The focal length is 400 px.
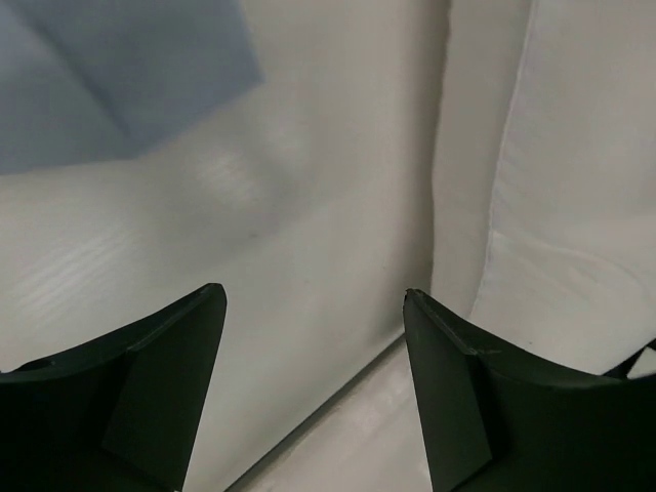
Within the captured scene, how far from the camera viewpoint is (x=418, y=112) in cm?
28.1

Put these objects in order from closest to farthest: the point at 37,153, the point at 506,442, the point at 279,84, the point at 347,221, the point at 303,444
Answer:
the point at 506,442, the point at 37,153, the point at 279,84, the point at 347,221, the point at 303,444

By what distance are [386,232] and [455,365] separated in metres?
0.233

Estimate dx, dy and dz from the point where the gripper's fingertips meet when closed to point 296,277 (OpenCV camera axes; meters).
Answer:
(-0.015, 0.002, 0.126)

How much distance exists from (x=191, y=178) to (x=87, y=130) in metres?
0.050

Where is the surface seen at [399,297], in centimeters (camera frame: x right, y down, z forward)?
(6.5, 4.4, 36.6)

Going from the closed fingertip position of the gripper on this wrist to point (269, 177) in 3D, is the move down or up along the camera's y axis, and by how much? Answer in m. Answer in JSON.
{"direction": "up", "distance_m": 0.058}

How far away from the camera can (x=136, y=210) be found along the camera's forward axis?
0.626 feet

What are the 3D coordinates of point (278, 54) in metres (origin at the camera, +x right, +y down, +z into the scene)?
(-0.025, -0.098, 0.202)

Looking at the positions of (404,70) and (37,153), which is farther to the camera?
(404,70)

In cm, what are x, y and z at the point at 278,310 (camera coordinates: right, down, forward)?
(-3.4, 4.1, 27.7)

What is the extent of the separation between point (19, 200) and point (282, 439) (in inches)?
10.75

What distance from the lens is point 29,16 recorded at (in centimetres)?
14.0

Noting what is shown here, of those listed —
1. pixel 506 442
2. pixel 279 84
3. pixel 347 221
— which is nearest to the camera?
pixel 506 442

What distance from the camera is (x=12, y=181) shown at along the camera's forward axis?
156mm

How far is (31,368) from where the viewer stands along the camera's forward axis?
0.239 ft

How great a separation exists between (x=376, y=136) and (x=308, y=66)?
7.2 centimetres

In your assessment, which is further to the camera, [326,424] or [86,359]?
[326,424]

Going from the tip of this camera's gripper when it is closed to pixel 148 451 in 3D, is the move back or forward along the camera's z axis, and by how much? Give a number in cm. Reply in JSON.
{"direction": "back", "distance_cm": 6.2}

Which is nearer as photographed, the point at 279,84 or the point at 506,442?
the point at 506,442

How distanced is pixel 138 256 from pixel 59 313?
4.3 cm

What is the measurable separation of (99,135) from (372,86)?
15.6 cm

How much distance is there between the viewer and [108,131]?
170 millimetres

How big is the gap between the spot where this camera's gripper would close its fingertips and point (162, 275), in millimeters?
103

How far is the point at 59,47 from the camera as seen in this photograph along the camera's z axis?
5.84 inches

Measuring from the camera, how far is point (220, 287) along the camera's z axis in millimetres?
147

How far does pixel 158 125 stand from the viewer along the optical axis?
18.1 cm
